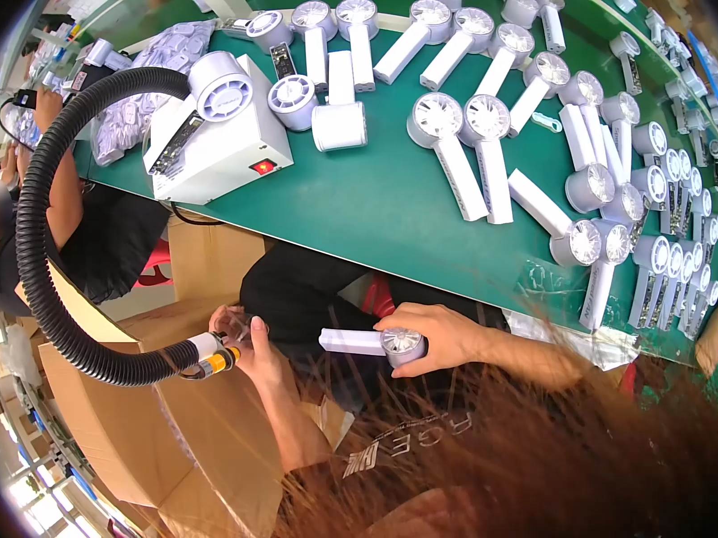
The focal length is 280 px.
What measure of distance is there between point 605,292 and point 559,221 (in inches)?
5.24

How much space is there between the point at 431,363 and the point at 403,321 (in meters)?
0.064

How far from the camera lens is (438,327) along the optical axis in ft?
1.045

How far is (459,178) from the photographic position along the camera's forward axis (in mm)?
279

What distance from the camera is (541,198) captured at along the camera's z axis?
26.6 cm

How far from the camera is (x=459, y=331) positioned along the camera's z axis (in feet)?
1.059

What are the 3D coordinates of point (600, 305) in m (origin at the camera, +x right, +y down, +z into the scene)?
(0.329, 0.051, 0.268)

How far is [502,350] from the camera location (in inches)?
12.76

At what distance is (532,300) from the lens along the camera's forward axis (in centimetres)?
31.6

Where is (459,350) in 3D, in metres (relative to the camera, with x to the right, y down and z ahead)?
(0.123, 0.100, 0.314)

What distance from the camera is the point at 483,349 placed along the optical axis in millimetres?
321

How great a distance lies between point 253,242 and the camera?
694mm

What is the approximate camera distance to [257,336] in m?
0.318

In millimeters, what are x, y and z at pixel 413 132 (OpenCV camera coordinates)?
(64, -164, 298)
